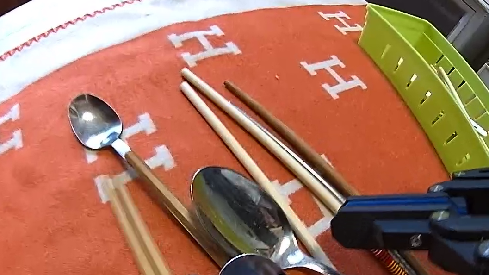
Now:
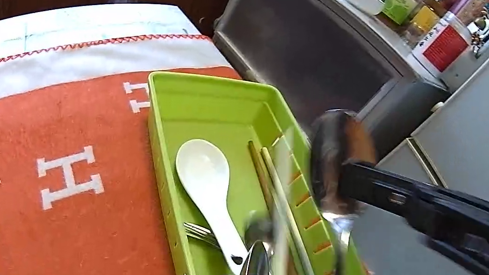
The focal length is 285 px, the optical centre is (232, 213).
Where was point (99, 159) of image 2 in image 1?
[347, 65]
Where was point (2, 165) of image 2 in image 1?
[266, 65]
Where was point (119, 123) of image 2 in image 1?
[340, 41]
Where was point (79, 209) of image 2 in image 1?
[360, 99]
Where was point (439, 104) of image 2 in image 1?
out of view
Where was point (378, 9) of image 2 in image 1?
out of view
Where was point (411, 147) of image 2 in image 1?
out of view
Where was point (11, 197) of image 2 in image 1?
[298, 89]
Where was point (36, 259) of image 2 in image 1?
[350, 136]
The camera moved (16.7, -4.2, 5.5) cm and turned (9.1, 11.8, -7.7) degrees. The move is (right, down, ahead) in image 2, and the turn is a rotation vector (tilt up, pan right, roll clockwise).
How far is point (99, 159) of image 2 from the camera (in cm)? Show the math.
In image 1: (347, 65)
Lens distortion: too large to triangulate
Depth by eye ≈ 19.2 cm
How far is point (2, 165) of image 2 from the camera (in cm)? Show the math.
In image 1: (266, 65)
Lens distortion: too large to triangulate
Depth by eye ≈ 15.6 cm
